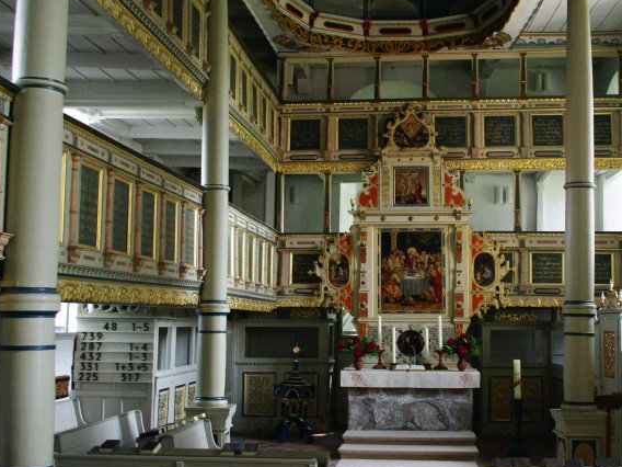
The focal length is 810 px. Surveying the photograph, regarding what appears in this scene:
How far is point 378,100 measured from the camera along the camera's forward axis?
57.7ft

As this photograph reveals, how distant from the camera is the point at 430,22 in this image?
17401 mm

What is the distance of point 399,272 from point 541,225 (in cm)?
514

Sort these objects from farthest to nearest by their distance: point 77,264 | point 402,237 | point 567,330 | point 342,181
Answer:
point 342,181, point 402,237, point 567,330, point 77,264

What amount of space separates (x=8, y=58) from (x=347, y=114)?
8407 millimetres

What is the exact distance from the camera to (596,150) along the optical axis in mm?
16667

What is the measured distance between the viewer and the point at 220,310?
1135cm

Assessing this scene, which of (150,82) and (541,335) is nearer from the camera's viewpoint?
(150,82)

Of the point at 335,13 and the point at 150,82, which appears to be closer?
the point at 150,82

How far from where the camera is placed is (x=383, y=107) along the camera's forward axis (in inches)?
692

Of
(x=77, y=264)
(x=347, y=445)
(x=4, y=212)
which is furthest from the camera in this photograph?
(x=347, y=445)

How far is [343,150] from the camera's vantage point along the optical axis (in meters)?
17.8

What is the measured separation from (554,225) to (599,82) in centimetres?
382

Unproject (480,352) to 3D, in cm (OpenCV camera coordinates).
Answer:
(348, 244, 1653)

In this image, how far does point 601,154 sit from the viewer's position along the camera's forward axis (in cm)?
1666

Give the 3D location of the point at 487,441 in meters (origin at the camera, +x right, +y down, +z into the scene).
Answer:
(3.59, 4.20, 16.34)

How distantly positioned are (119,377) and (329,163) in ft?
22.1

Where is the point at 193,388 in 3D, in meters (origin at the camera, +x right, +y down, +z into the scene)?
(-2.19, 2.91, 15.59)

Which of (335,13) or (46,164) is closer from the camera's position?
(46,164)

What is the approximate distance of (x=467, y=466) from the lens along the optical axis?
12631 mm

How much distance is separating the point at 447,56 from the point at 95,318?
9.47 m

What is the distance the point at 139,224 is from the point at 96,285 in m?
1.10

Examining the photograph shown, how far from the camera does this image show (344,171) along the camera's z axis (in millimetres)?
17864
